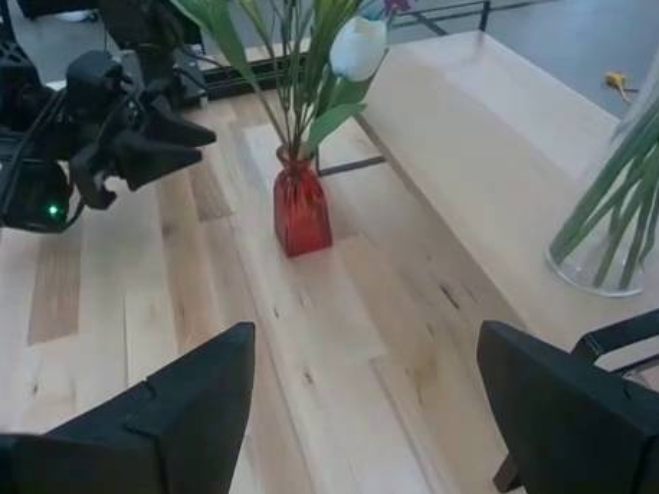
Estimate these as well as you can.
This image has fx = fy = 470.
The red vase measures 0.051 m across.
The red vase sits 0.466 m from the camera.
